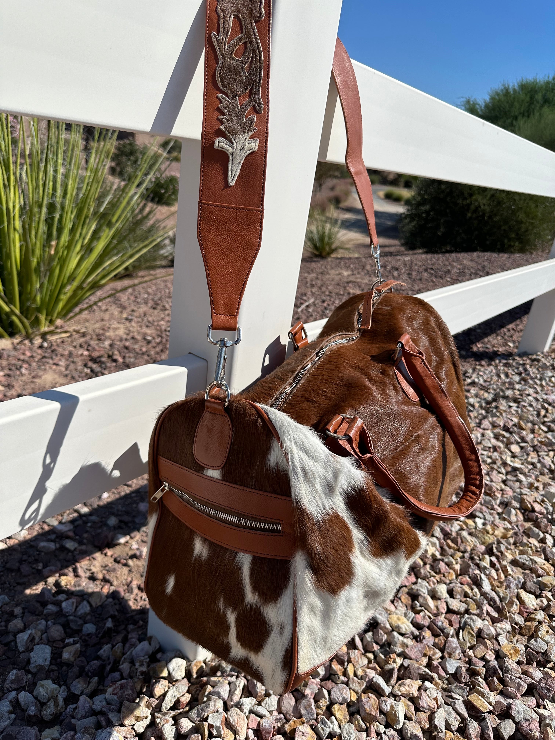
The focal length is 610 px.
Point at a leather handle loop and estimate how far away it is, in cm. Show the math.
Pixel: (451, 424)
Endpoints: (400, 339), (466, 514)
Size in pixels = sqrt((466 - 400)^2 + (514 - 339)^2) = 187 px
True size: about 21.5 cm
Depth = focal length * true size / size in pixels = 610 * 21.5 / 187 = 70.1 cm
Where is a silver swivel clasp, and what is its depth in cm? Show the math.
Pixel: (221, 362)
Endpoints: (224, 337), (226, 405)
Size in pixels = sqrt((226 - 224)^2 + (405 - 337)^2) = 68 px
True size: about 6.9 cm
Depth = focal length * true size / size in pixels = 610 * 6.9 / 68 = 61.9 cm
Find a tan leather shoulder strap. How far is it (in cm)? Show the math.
Pixel: (354, 133)
Endpoints: (337, 38), (374, 244)
Size in pixels = sqrt((374 - 337)^2 + (244 - 38)^2) = 209 px
True size: about 27.9 cm
Depth = focal length * true size / size in pixels = 610 * 27.9 / 209 = 81.4 cm
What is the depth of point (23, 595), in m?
0.967
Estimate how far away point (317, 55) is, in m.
0.701
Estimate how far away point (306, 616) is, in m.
0.566
